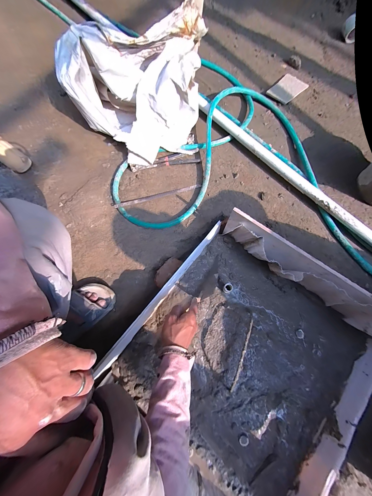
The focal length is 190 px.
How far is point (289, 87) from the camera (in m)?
0.760
